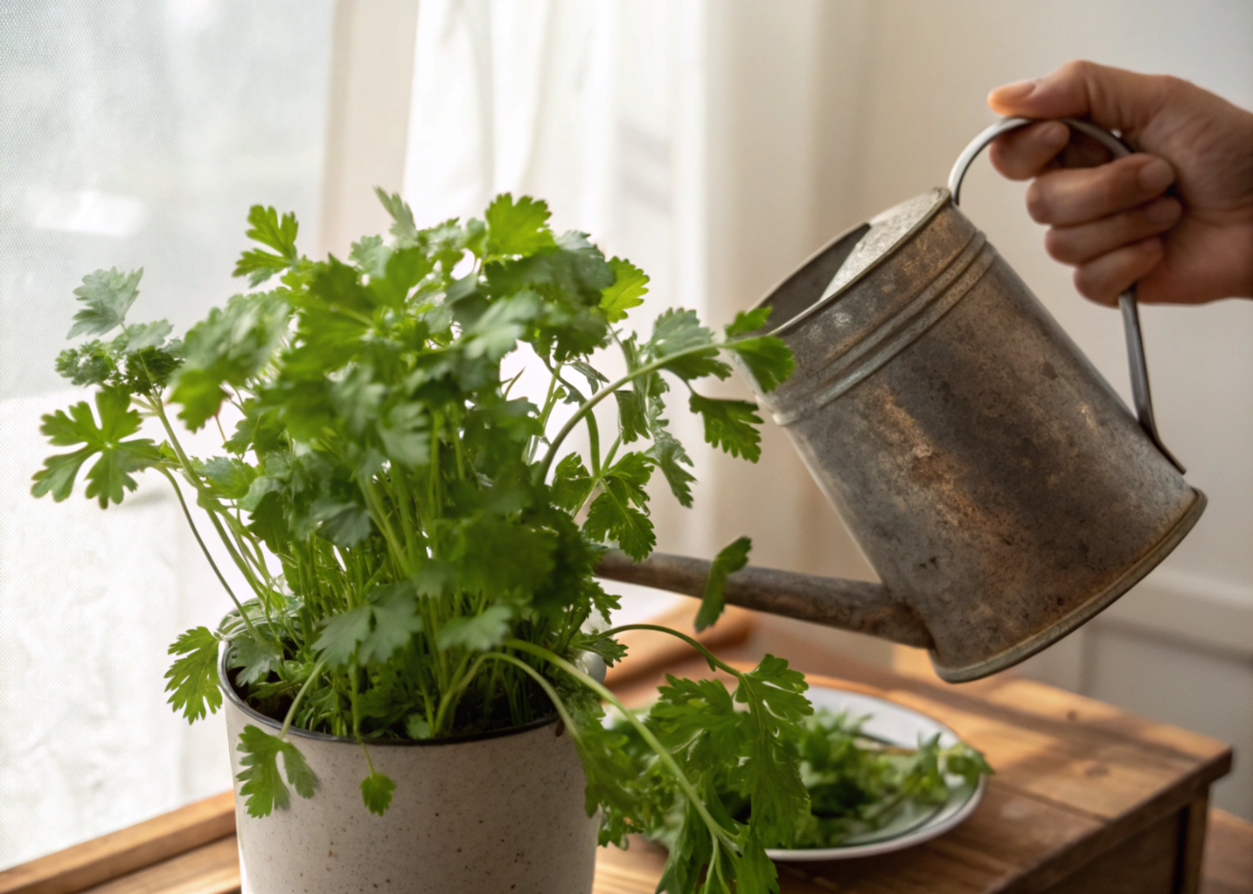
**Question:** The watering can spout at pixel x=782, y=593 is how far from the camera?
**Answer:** Roughly 75.4 cm from the viewpoint.

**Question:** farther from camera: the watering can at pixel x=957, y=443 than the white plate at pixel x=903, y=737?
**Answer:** No.

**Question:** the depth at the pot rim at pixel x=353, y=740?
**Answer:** Roughly 57.0 cm from the viewpoint.

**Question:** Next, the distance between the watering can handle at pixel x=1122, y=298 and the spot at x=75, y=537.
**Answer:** approx 54.8 cm

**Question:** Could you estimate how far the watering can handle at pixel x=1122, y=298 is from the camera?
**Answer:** I'd estimate 84.0 cm.

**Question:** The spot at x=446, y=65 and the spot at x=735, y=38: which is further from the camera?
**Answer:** The farther one is the spot at x=735, y=38.

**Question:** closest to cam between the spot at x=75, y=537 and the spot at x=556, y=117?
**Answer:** The spot at x=75, y=537, I think.

